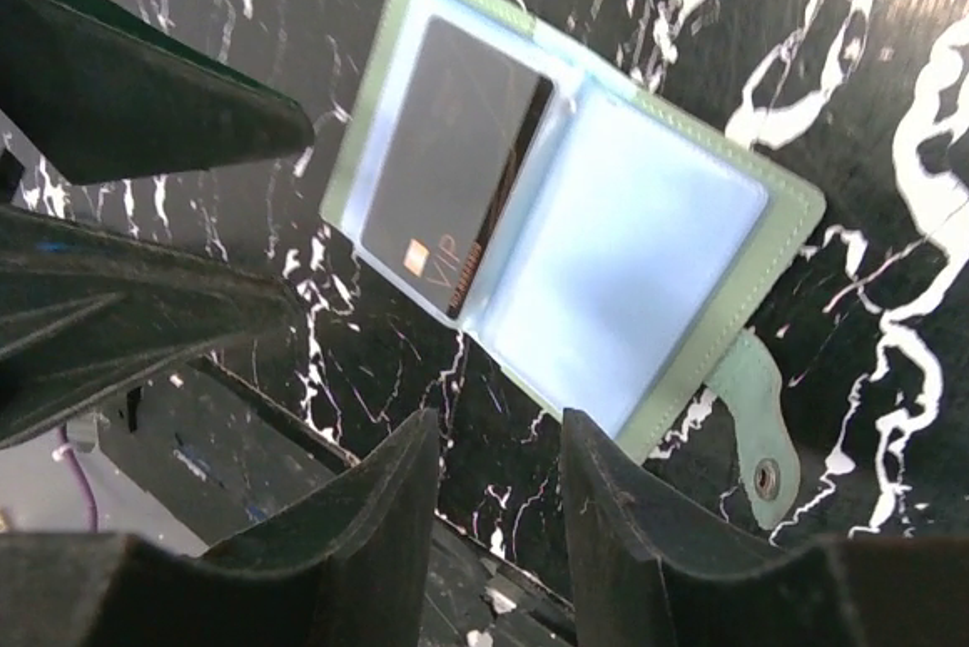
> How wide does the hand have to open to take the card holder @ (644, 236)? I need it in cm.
It measures about 9.7 centimeters.
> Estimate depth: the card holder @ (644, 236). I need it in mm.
Estimated at 187 millimeters.
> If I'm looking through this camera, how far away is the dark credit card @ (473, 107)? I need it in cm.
Roughly 20.5 centimeters from the viewpoint.
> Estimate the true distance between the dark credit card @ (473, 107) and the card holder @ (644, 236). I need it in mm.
It comes to 68 millimeters.
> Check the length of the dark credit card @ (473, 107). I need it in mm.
That's around 85 millimeters.
